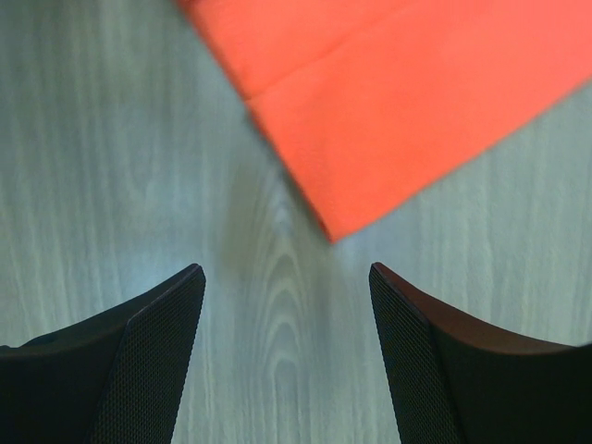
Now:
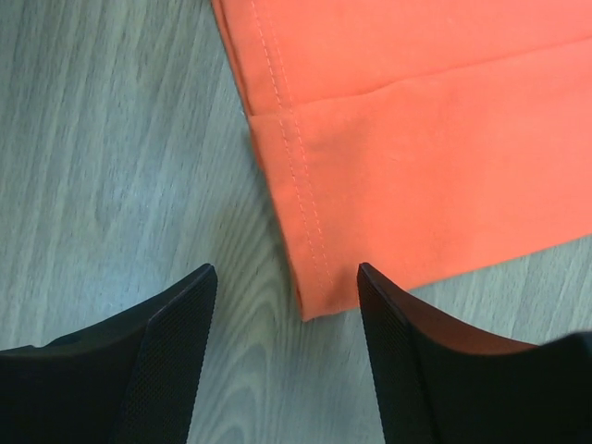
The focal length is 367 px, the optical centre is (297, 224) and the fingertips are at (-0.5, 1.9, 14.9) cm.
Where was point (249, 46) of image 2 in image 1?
[229, 44]
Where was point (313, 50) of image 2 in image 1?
[279, 31]
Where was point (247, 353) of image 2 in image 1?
[278, 263]
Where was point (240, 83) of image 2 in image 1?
[230, 75]
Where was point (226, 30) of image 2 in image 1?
[208, 38]
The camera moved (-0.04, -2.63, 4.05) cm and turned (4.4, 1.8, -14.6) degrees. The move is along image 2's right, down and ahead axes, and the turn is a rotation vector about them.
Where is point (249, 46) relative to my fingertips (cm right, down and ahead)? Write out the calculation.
Same point in image 1: (229, 44)
Lens distortion: too large to triangulate
Depth ≈ 15.1 cm
Right of the camera = (x − centre x) × depth ÷ focal length = (249 − 297) × 15.1 ÷ 367 = -2.0 cm
Down from the camera = (y − centre y) × depth ÷ focal length = (46 − 224) × 15.1 ÷ 367 = -7.3 cm
Offset = (right, down, depth) − fingertips = (-2.0, -7.3, 15.1) − (-0.5, 1.9, 14.9) = (-1.5, -9.2, 0.2) cm
Between the fingers? no
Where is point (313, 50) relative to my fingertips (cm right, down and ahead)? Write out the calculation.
Same point in image 1: (279, 31)
Lens distortion: too large to triangulate
Depth ≈ 15.4 cm
Right of the camera = (x − centre x) × depth ÷ focal length = (313 − 297) × 15.4 ÷ 367 = 0.7 cm
Down from the camera = (y − centre y) × depth ÷ focal length = (50 − 224) × 15.4 ÷ 367 = -7.3 cm
Offset = (right, down, depth) − fingertips = (0.7, -7.3, 15.4) − (-0.5, 1.9, 14.9) = (1.2, -9.2, 0.5) cm
Between the fingers? no
